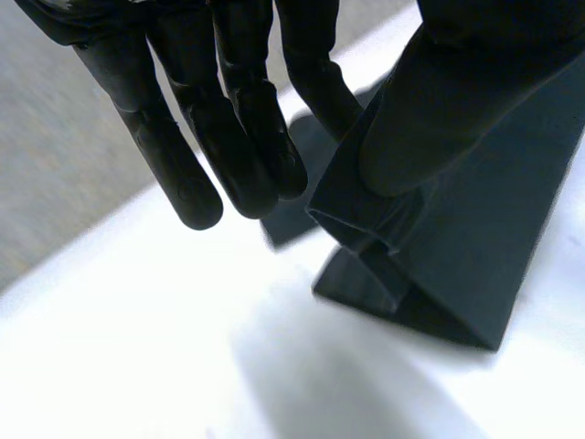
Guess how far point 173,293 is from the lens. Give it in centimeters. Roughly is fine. Looks like 43 cm.
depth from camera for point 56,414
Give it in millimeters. Around 356 mm.
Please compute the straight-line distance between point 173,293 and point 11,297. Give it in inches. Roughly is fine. Just about 16 in.
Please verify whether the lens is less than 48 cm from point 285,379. Yes.
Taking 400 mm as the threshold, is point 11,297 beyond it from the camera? Yes.
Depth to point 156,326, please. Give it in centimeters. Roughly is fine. It's 39 cm away.
